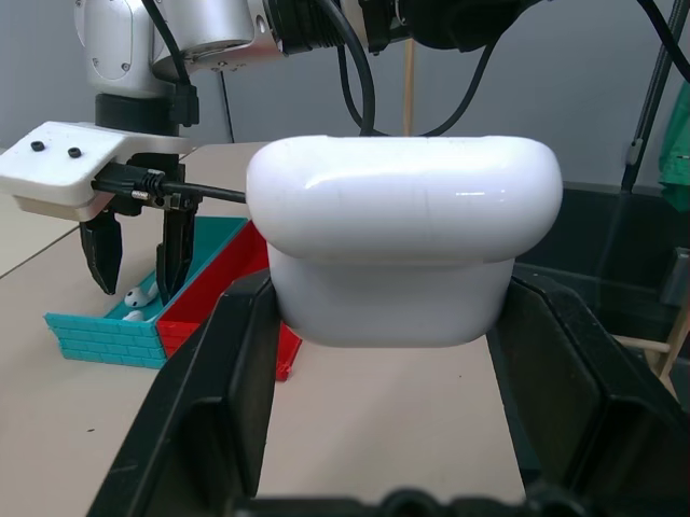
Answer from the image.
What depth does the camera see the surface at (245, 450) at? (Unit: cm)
About 6.6 cm from the camera.

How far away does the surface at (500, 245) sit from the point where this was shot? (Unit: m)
The surface at (500, 245) sits about 0.068 m away.

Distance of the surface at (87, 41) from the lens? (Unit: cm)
The camera is 23.7 cm from the surface at (87, 41).

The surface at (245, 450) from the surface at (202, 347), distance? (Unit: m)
I get 0.018 m.

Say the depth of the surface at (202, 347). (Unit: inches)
I'd estimate 2.7 in.

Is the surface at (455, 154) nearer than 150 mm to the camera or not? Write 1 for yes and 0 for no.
1

